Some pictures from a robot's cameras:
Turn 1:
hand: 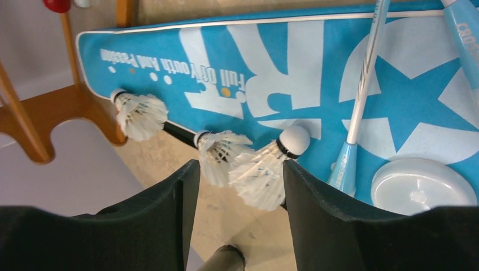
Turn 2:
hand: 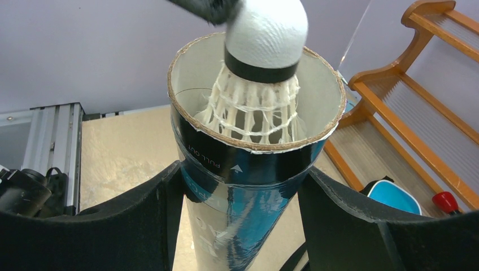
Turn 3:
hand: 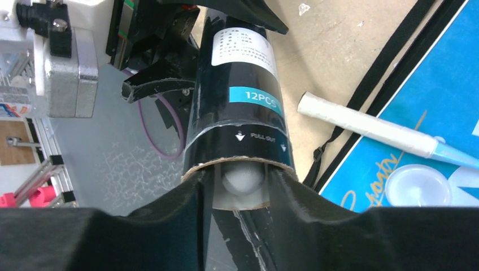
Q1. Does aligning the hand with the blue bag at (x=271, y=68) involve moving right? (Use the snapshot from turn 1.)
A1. yes

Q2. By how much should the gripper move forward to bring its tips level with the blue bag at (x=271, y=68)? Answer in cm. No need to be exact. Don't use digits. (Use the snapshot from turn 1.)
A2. nine centimetres

